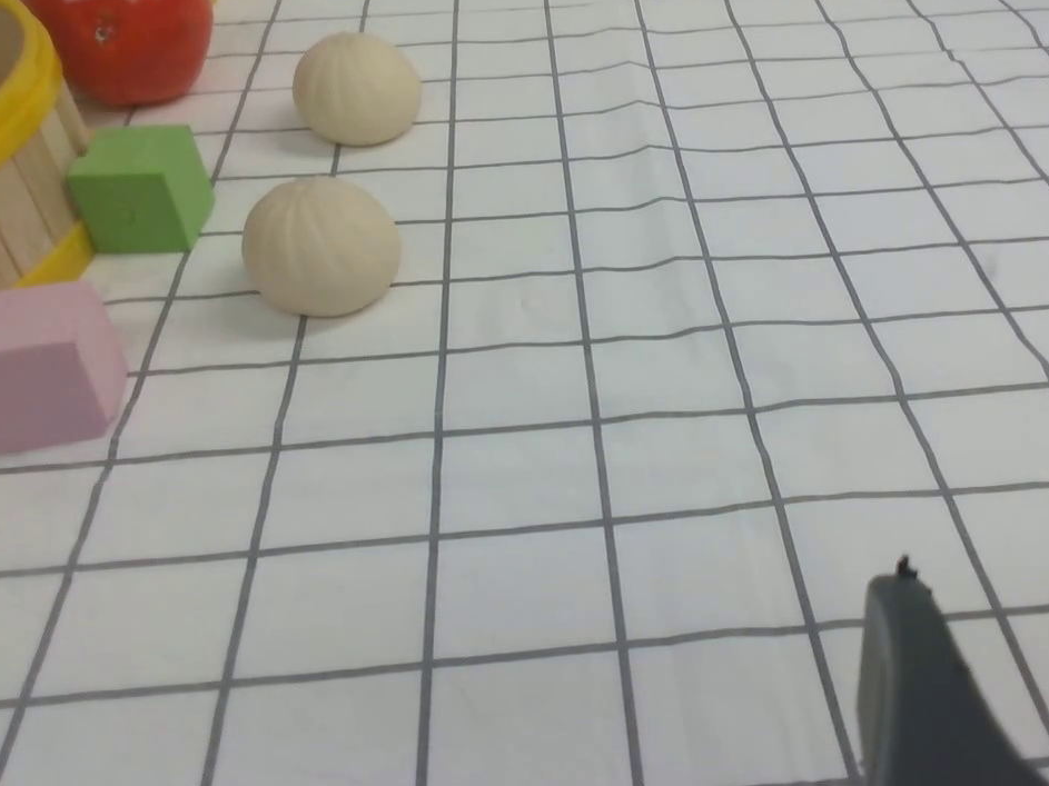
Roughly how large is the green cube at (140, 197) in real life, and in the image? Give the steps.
Physical size ≈ 4.6 cm
Opposite edges: (138, 127), (142, 251)
Size in the image = √((142 − 138)² + (251 − 127)²) = 124 px
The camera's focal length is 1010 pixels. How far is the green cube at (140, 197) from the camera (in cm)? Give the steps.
Distance = focal length × physical size / size in the image = 1010 × 4.6 / 124 = 37.5 cm
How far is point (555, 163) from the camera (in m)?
0.423
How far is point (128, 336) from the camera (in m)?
0.346
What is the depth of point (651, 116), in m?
0.451
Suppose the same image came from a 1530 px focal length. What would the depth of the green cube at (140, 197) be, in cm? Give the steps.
Distance = focal length × physical size / size in the image = 1530 × 4.6 / 124 = 56.8 cm
